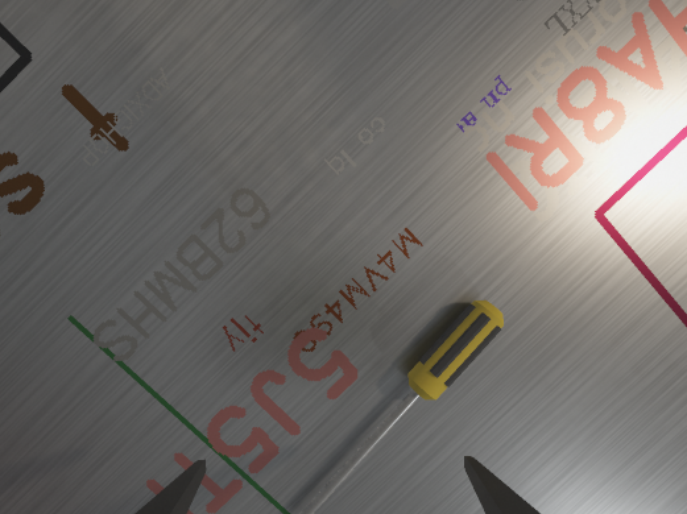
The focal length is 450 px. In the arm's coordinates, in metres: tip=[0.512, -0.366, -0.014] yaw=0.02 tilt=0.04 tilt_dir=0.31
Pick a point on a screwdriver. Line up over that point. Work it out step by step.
Screwdriver: pixel (423, 384)
Going straight down, the gripper lands at: (330, 401)
Offset right in the image ≈ 0.035 m
Offset up in the image ≈ 0.011 m
Image right, in the arm's axes = (cos(yaw), sin(yaw)) = (cos(0.02), sin(0.02)) = (1.000, 0.020)
Image up, in the arm's axes = (-sin(yaw), cos(yaw)) = (-0.020, 1.000)
Move = offset right * image right + offset up * image up = 0.035 * (1.000, 0.020) + 0.011 * (-0.020, 1.000) = (0.035, 0.012) m
New position = tip + move = (0.512, -0.366) + (0.035, 0.012) = (0.547, -0.354) m
Length of the move = sqrt(0.035^2 + 0.012^2) = 0.037 m
Lined up to begin with (within 0.02 m)? 0.037 >= 0.02, so no
